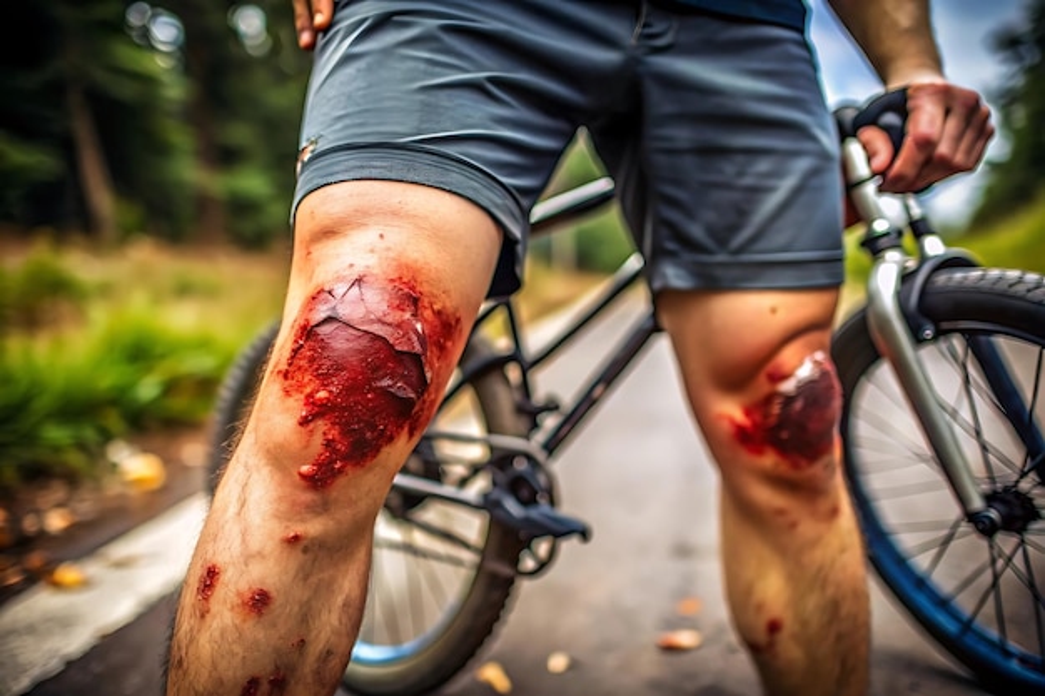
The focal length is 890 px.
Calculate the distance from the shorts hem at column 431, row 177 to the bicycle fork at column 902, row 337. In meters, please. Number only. 0.67
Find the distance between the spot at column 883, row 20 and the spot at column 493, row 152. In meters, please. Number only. 0.56
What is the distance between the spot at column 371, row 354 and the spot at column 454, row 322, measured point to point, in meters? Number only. 0.09
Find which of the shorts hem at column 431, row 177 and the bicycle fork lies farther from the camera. bicycle fork
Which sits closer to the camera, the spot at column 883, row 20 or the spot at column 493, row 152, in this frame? spot at column 493, row 152
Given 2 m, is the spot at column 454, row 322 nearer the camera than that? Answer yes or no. Yes
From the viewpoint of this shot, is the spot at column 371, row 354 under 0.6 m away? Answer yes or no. No
